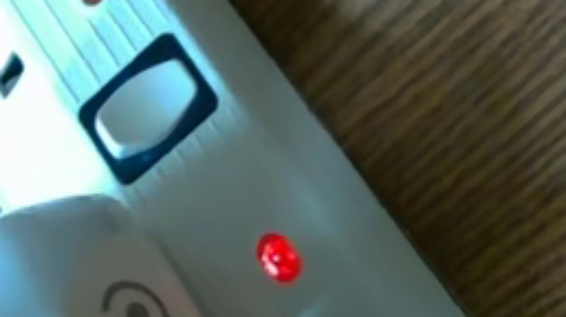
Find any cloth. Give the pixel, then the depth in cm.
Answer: cloth not found
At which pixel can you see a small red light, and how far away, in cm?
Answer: (276, 256), 10.0 centimeters
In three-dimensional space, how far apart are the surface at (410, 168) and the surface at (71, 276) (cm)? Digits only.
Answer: 5.3
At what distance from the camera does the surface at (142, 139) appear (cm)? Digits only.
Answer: 10.8
